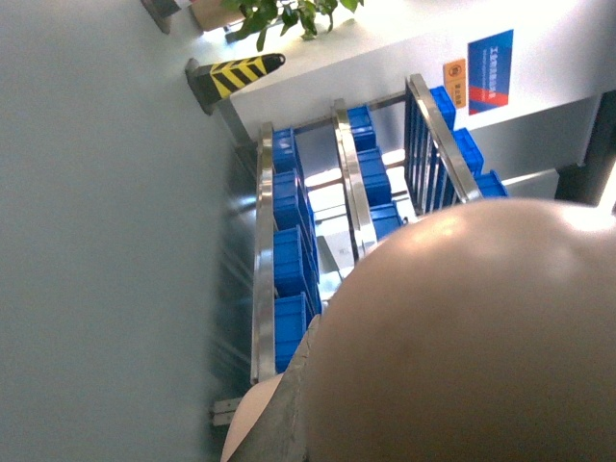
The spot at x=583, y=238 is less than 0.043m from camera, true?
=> No.
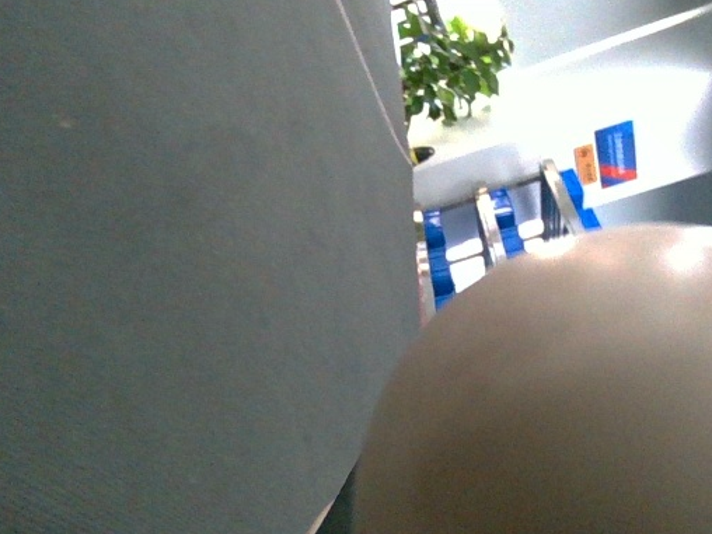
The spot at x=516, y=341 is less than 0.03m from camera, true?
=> No.
